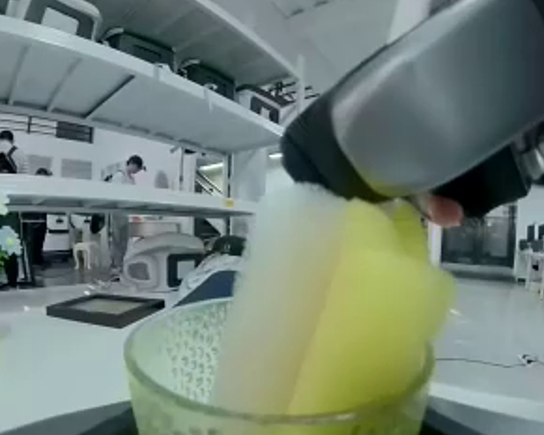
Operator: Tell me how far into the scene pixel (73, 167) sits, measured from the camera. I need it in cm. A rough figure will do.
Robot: It's about 525 cm away.
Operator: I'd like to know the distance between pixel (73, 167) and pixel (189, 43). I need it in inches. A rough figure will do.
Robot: They're about 211 in apart.
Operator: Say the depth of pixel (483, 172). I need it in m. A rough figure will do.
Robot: Roughly 0.11 m from the viewpoint.
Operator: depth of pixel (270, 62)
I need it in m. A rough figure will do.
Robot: I'd say 1.53 m.
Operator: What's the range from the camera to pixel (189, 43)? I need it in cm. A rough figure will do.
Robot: Approximately 134 cm.
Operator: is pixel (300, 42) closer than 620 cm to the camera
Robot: yes
